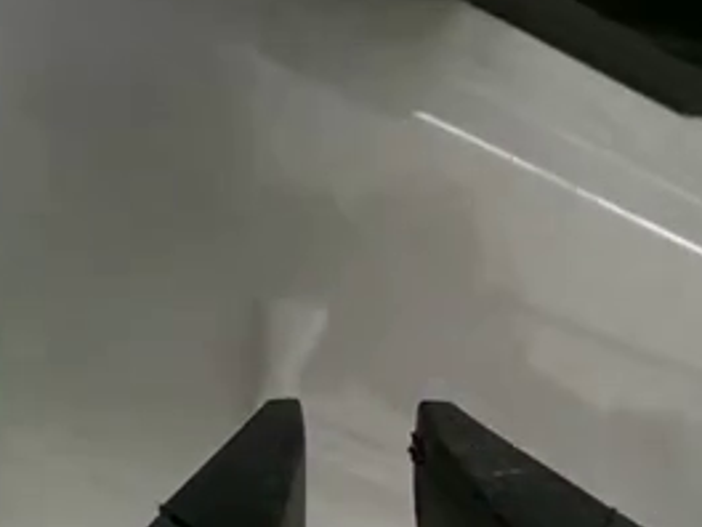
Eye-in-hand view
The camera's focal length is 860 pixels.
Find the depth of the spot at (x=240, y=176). ~134 millimeters
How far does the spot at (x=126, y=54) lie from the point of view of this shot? ~127 millimeters
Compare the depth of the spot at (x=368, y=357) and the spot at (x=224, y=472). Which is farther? The spot at (x=368, y=357)
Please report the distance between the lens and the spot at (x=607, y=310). ~151 millimeters
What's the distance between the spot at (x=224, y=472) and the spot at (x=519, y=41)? ~89 millimeters
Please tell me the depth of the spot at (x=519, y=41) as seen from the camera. ~141 millimeters
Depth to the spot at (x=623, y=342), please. ~153 millimeters
